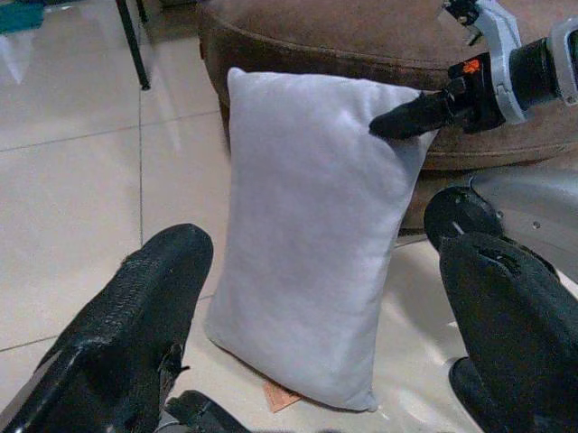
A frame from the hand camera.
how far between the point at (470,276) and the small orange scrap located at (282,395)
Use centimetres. 51.2 cm.
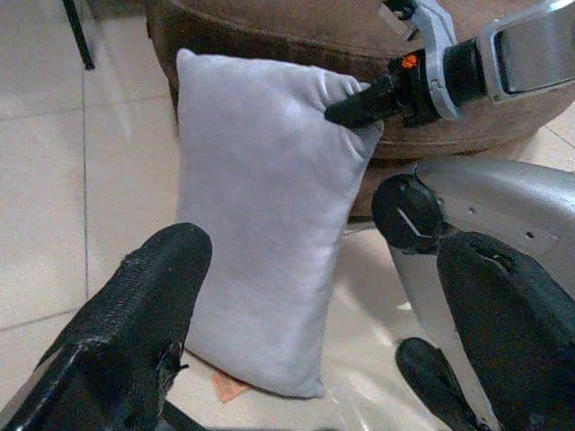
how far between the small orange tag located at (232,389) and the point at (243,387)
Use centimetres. 1.7 cm.
